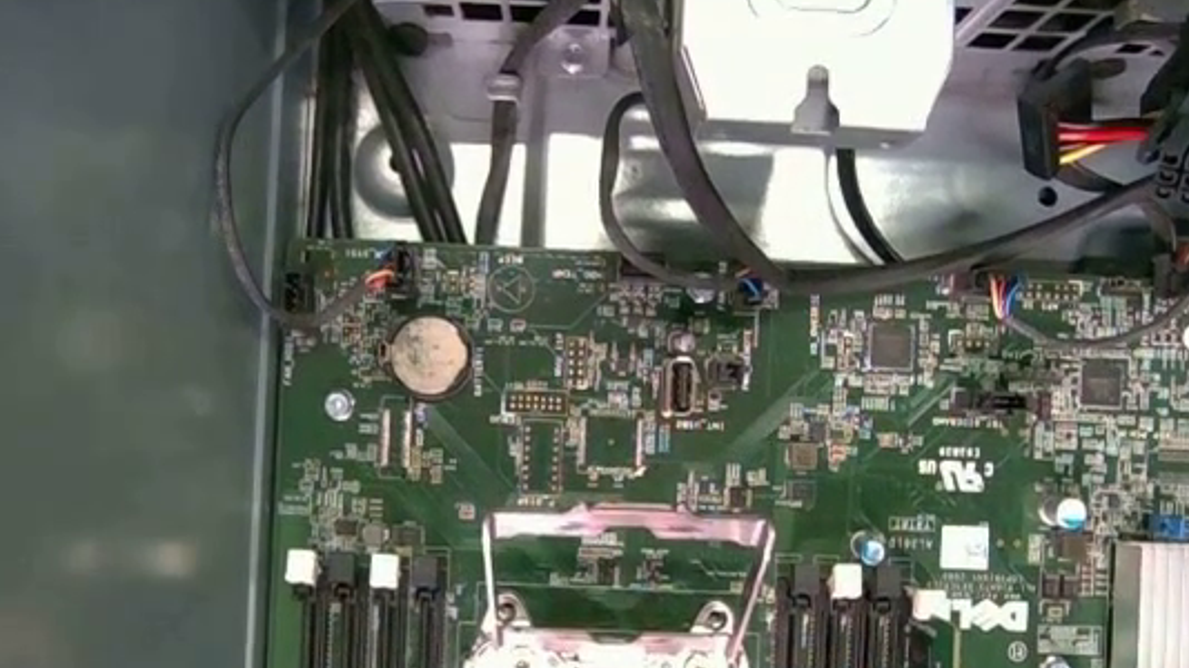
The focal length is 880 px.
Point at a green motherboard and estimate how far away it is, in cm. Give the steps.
Pixel: (842, 511)
Edges: (287, 577), (1148, 586)
Span in the image = sqrt((1148 - 287)^2 + (586 - 577)^2) = 861 px
Real span ≈ 21.9 cm
Depth = focal length * real span / span in the image = 880 * 21.9 / 861 = 22.4 cm
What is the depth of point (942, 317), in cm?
23.7
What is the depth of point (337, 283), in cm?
23.4
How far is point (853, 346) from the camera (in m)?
0.24
